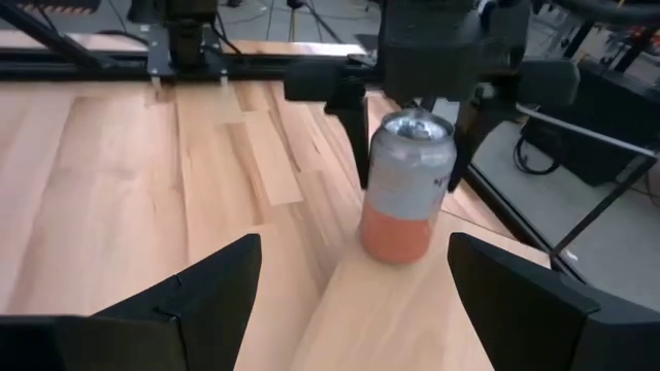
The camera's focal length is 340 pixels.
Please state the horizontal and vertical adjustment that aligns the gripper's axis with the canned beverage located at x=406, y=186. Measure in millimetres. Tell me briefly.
Shift 48 millimetres right and 29 millimetres down.
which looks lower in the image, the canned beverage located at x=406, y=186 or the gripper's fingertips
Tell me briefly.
In the image, the gripper's fingertips appear lower than the canned beverage located at x=406, y=186.
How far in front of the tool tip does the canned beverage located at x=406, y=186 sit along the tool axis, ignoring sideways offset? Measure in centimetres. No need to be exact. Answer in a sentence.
The canned beverage located at x=406, y=186 lies ahead of the gripper tips, along the gripper axis, by 14 centimetres.
